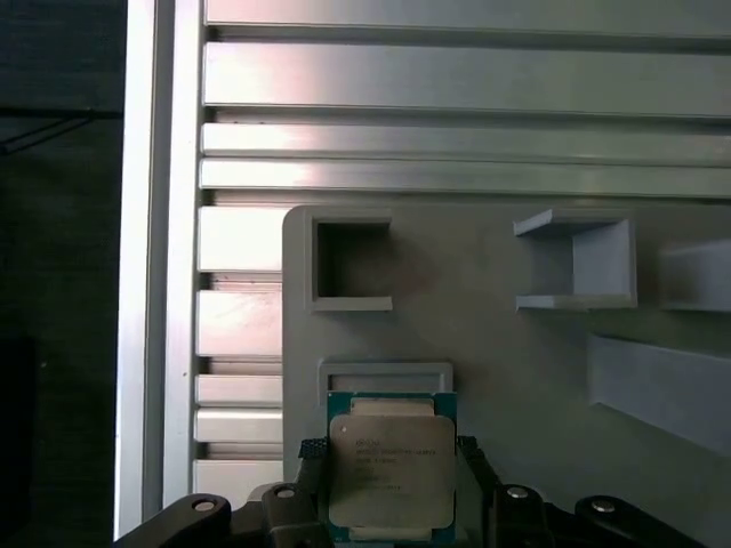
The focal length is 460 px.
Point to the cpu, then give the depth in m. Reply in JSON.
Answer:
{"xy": [392, 473], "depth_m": 0.151}

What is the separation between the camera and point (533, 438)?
208 millimetres

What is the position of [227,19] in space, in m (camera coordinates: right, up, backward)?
(-0.066, 0.125, -0.217)

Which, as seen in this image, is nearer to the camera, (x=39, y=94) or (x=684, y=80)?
(x=684, y=80)

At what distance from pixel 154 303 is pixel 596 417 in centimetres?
21.4

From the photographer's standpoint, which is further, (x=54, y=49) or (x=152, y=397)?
(x=54, y=49)

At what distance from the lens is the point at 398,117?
0.220 m

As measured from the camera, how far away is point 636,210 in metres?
0.214

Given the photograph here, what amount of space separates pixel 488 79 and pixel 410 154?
0.053 meters

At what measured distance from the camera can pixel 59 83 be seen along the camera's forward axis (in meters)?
1.082

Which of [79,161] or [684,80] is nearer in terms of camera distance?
[684,80]

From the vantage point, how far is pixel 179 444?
0.696ft

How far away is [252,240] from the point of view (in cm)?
21.5

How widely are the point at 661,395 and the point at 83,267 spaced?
1.175 meters

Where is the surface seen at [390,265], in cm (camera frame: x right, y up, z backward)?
(1.2, 0.6, -20.9)

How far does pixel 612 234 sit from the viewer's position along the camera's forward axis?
7.02 inches

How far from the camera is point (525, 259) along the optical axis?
210 millimetres

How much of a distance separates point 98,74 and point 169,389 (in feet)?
3.817
